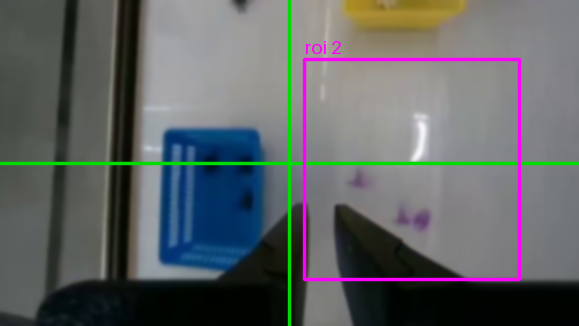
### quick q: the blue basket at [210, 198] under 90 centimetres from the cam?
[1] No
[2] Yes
2

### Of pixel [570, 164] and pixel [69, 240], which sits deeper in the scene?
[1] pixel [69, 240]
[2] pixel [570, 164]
1

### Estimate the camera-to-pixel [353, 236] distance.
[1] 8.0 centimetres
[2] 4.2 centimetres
1

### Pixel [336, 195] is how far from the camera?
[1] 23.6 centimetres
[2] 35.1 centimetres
2

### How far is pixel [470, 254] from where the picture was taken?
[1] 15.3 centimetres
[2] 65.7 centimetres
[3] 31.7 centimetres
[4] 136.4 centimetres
3

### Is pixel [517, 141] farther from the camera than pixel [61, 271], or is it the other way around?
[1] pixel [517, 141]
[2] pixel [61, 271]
2

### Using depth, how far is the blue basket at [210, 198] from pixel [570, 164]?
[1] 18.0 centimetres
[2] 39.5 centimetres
2

